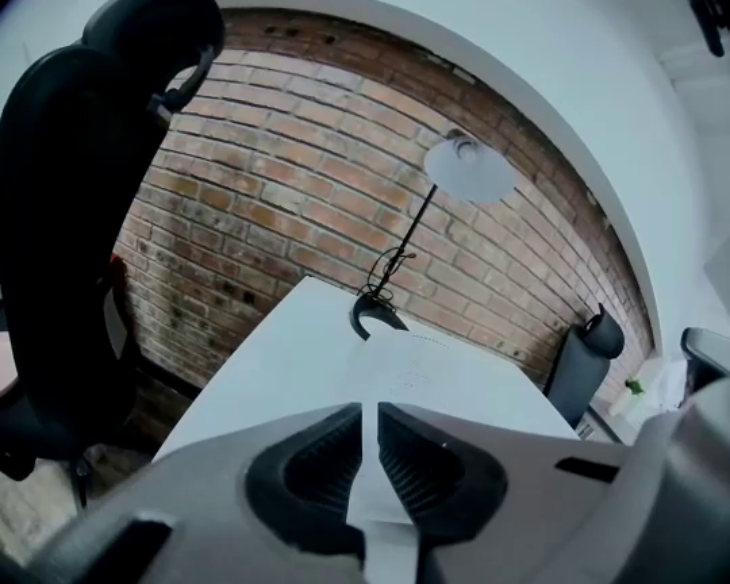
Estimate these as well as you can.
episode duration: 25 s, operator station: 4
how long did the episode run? The episode ran for 25 s.
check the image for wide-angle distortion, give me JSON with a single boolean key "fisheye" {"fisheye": true}
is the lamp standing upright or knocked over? standing upright
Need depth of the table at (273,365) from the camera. About 21.3 centimeters
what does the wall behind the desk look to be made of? brick
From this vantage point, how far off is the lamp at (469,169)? About 28.7 centimeters
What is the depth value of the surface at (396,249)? About 53.2 centimeters
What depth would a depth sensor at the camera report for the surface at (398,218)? About 50.7 centimeters
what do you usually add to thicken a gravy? flour or cornstarch
